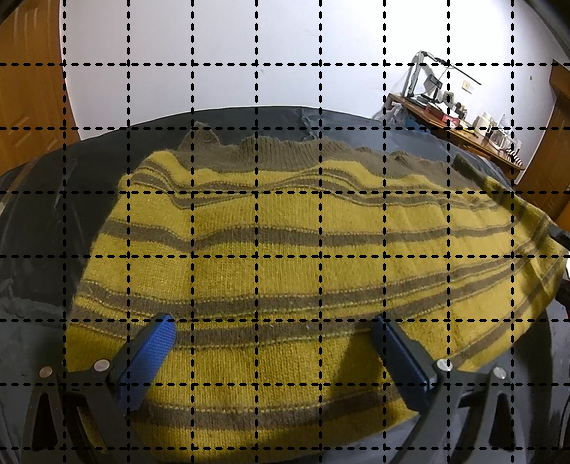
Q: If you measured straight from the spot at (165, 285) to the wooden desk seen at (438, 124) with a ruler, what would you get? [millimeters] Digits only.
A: 1627
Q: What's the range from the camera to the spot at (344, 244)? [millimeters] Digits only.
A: 139
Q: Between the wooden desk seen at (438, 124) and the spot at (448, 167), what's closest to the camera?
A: spot at (448, 167)
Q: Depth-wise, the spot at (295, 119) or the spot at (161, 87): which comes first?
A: spot at (295, 119)
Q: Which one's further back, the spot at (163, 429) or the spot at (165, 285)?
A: spot at (165, 285)
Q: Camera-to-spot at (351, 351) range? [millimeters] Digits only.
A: 97
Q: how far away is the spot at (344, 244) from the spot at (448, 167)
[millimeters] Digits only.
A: 287
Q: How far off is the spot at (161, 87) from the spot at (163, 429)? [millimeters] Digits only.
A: 1644
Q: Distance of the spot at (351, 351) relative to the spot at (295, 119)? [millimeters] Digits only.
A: 361
